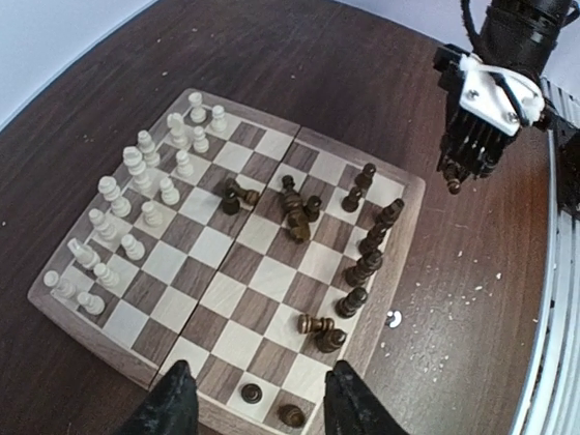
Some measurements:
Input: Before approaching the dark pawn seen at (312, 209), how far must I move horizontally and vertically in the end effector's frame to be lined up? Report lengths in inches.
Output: You'd move 1.6 in to the right and 1.7 in down.
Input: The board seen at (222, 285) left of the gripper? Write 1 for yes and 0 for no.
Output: 1
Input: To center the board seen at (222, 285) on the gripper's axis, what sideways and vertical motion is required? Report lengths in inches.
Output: Aligning the claw with the board seen at (222, 285) in the gripper's own frame takes 1.3 in to the left and 3.6 in down.
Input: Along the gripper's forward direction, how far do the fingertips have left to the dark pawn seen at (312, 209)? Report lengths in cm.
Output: Still 19.7 cm.
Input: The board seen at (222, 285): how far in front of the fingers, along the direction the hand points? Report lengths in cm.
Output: 15.7 cm ahead.
